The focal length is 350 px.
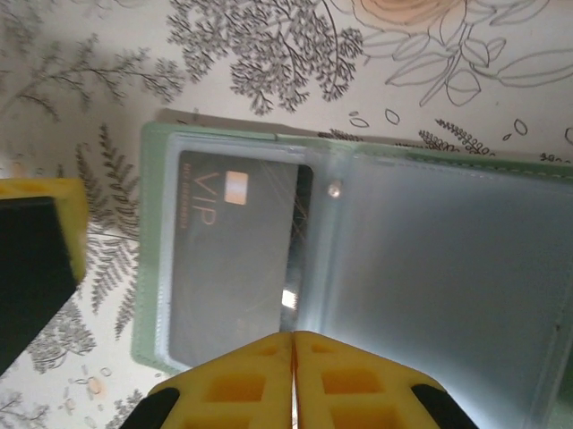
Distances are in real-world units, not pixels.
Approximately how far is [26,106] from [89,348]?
0.130 m

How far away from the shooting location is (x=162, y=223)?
5.90 inches

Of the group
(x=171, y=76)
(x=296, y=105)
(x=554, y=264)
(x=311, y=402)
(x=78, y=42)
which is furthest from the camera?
(x=78, y=42)

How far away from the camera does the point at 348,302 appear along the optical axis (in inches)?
4.65

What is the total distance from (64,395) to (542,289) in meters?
0.230

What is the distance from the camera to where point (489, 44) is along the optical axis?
0.313 ft

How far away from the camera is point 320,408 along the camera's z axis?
0.057 meters

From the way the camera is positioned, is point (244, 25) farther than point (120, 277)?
No

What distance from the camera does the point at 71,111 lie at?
0.549 ft

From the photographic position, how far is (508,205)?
0.097m

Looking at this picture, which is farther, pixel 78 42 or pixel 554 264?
pixel 78 42

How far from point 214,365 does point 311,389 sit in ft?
0.070

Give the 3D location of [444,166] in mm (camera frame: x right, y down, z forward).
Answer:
(46, -14, 103)

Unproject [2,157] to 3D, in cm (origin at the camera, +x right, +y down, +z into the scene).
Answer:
(-16.1, -3.2, 19.4)

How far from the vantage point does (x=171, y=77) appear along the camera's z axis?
0.462ft

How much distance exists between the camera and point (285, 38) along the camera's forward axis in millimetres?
120

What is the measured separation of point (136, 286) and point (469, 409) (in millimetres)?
139
